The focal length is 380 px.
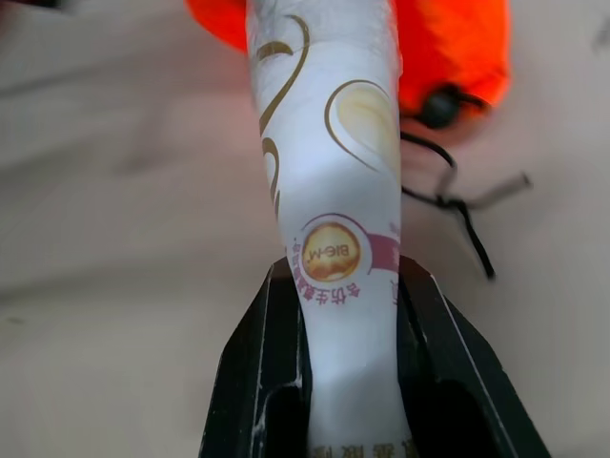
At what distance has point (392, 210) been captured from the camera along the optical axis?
0.227 ft

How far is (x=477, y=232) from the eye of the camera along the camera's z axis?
0.140 metres

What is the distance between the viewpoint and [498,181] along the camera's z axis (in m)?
0.150

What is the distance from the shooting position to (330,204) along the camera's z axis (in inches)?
2.61

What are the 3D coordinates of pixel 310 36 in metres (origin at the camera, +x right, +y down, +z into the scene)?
(0.002, -0.042, 0.082)

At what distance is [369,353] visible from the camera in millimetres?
61

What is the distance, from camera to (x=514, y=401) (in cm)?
5.6

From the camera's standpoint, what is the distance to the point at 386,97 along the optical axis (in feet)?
0.262

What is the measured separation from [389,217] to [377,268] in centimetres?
1.0

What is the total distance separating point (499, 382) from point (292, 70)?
7.0cm

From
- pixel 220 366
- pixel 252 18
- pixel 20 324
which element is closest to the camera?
pixel 220 366

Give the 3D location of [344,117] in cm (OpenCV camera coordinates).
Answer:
(0.9, -2.2, 7.3)

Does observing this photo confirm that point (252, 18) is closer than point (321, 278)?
No

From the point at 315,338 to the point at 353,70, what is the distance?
5.4 centimetres

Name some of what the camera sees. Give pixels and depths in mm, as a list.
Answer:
- white tube [324, 161]: 69 mm

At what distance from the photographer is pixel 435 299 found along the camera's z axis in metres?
0.069

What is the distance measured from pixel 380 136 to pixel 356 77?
0.048 feet

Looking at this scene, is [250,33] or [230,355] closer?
[230,355]
